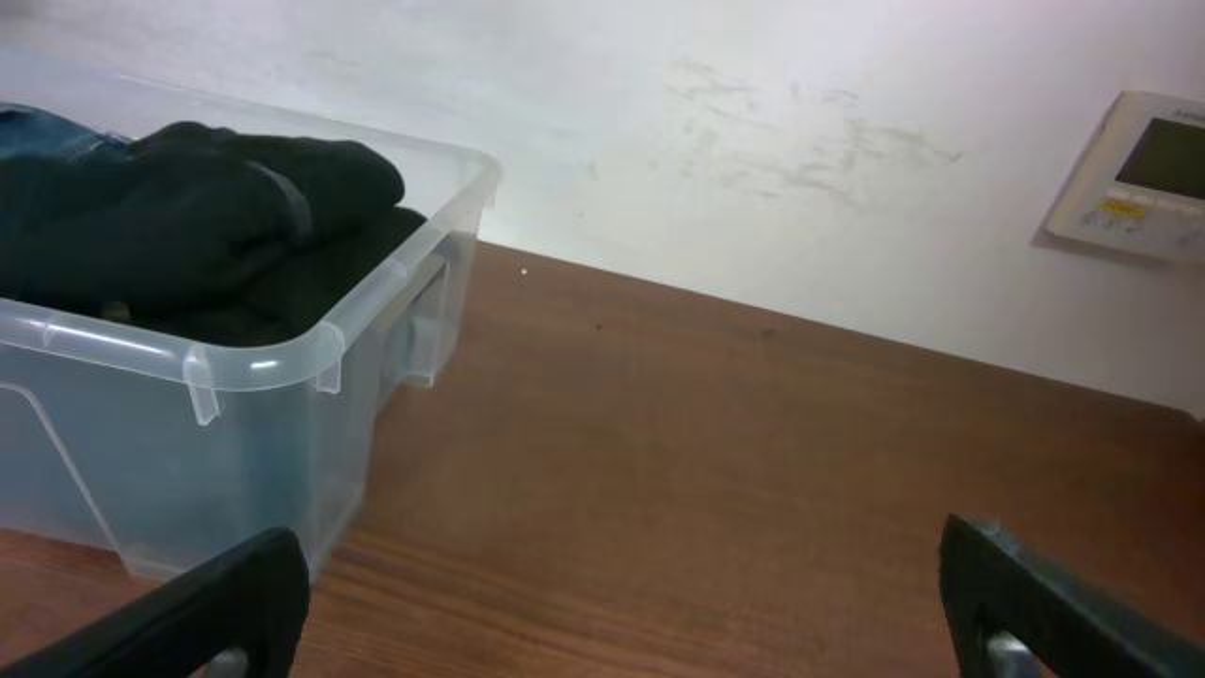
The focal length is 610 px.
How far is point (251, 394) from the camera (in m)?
0.197
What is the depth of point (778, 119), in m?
0.543
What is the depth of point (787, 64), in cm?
52.1
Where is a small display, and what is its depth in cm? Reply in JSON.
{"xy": [1140, 179], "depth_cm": 50.7}
